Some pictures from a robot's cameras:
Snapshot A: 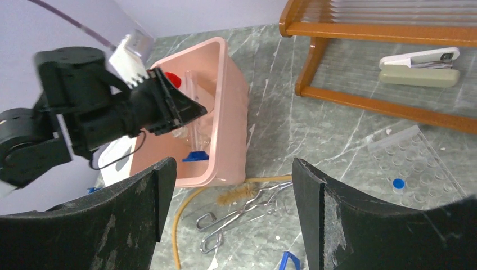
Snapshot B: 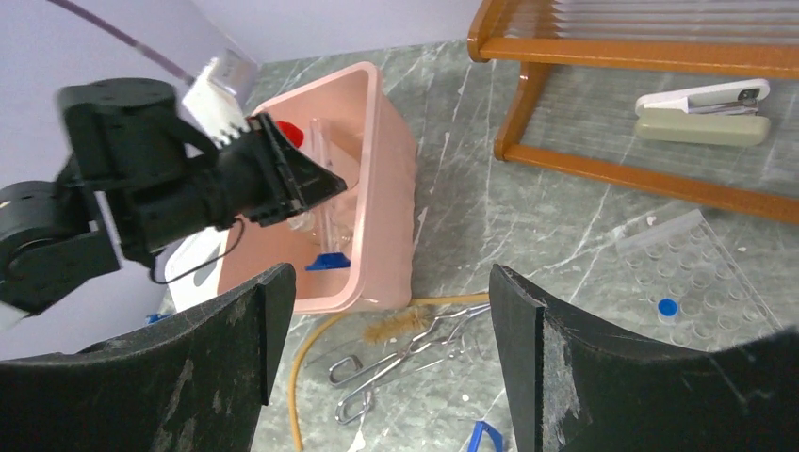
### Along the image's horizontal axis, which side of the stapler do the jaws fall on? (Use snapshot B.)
left

